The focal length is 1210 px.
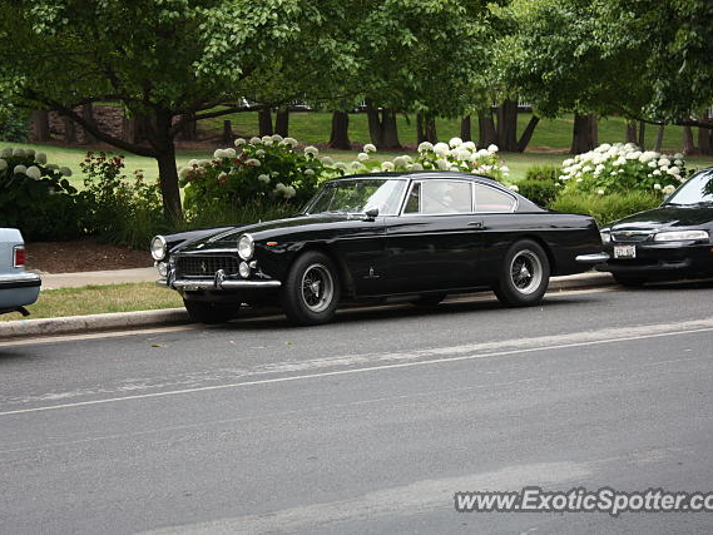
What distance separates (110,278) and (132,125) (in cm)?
3775

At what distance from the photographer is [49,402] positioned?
853cm

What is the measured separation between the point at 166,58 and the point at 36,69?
212cm

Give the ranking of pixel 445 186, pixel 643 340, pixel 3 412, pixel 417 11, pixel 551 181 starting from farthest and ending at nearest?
pixel 551 181 → pixel 417 11 → pixel 445 186 → pixel 643 340 → pixel 3 412

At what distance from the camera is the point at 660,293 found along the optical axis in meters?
15.1

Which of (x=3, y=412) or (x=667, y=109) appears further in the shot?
(x=667, y=109)

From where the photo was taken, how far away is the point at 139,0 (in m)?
17.1

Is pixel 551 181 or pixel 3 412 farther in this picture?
pixel 551 181

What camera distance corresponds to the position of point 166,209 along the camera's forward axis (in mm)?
20330

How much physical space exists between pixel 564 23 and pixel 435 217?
48.2 feet

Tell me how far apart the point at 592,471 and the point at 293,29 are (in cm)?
1068

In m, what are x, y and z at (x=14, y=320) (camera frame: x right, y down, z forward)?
(-3.52, 0.54, 12.48)

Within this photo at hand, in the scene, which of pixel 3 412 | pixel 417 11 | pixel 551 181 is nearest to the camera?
pixel 3 412

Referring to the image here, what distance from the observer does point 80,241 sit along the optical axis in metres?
19.8

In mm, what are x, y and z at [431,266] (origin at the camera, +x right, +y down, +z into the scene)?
(811, -14, 13070)

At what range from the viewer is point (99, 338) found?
12.0 metres

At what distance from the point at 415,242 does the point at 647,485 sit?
23.2 feet

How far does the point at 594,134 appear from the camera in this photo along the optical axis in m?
64.6

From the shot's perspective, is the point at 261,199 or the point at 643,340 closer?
the point at 643,340

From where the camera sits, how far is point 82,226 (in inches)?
792

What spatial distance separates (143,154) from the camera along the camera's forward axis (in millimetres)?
21064

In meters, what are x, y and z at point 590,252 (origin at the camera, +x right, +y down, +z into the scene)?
(2.77, -0.18, 14.32)

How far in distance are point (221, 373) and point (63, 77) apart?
1070cm
